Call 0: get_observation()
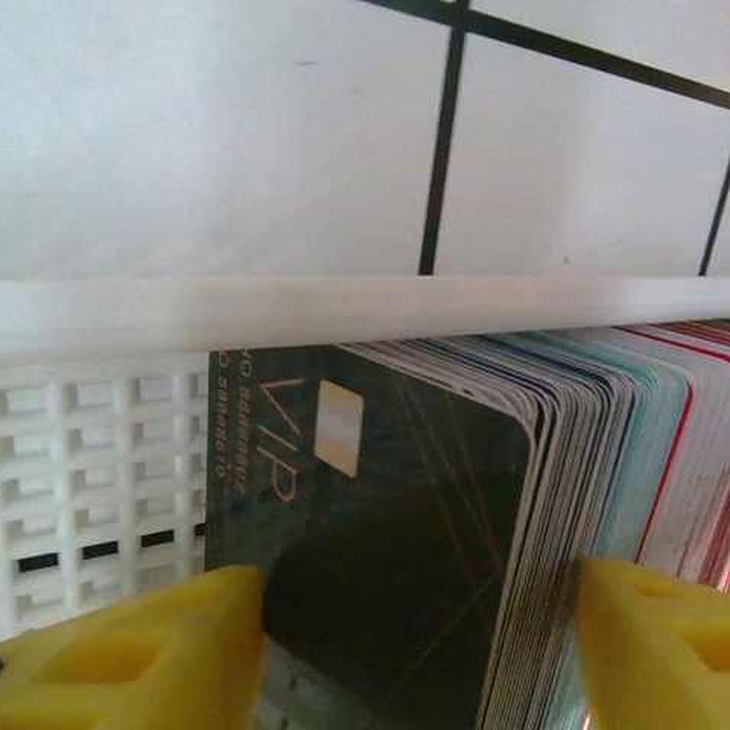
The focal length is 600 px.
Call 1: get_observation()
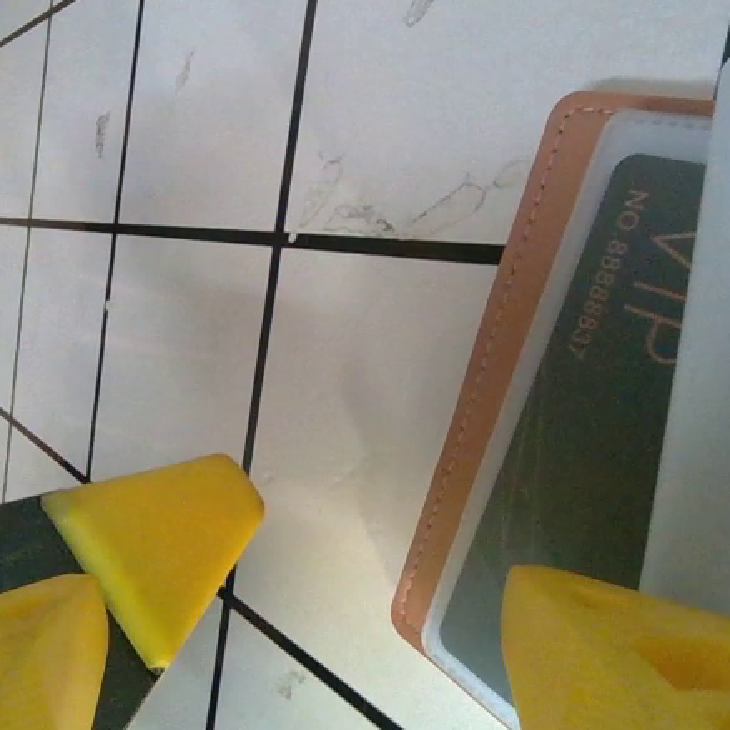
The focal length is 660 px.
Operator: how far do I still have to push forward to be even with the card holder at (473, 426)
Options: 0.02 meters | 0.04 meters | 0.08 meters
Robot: 0.04 meters
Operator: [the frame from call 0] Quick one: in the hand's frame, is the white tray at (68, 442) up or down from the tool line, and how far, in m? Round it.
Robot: 0.02 meters up
